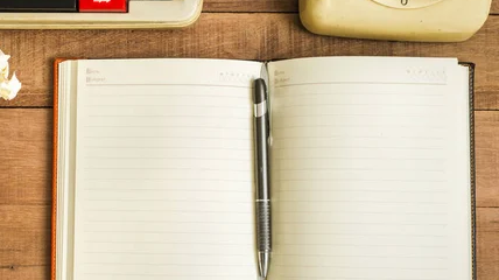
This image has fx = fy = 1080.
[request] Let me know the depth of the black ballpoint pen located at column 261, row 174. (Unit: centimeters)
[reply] 76.6 centimeters.
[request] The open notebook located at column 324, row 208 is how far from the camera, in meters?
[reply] 0.758 meters.
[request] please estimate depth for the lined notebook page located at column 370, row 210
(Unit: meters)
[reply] 0.758 meters.
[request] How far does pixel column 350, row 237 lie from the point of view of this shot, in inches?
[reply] 29.8 inches.
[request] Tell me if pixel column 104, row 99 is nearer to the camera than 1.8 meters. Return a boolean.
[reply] True
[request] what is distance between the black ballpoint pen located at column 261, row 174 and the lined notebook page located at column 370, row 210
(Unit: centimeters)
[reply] 8.0 centimeters.
